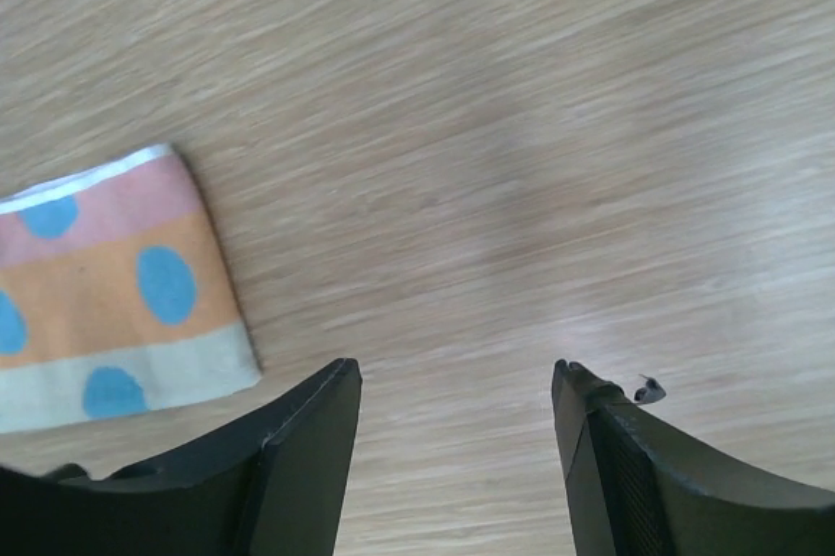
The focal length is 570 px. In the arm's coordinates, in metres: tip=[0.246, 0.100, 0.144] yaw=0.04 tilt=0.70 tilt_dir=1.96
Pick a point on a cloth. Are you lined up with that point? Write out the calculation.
Cloth: at (120, 316)
Going straight down, the gripper lands at: (535, 289)
Error right in the picture ~ -0.252 m
Error up in the picture ~ -0.031 m
Picture right, in the arm's axes = (cos(yaw), sin(yaw)) = (cos(0.04), sin(0.04)) = (0.999, 0.040)
Picture up, in the arm's axes = (-sin(yaw), cos(yaw)) = (-0.040, 0.999)
Move = error right * picture right + error up * picture up = -0.252 * (0.999, 0.040) + (-0.031) * (-0.040, 0.999) = (-0.251, -0.041) m
New position = tip + move = (0.246, 0.100) + (-0.251, -0.041) = (-0.005, 0.059) m
Distance to move = sqrt((-0.251)**2 + (-0.041)**2) = 0.254 m
Lined up (within 0.02 m)? 0.254 >= 0.02, so no
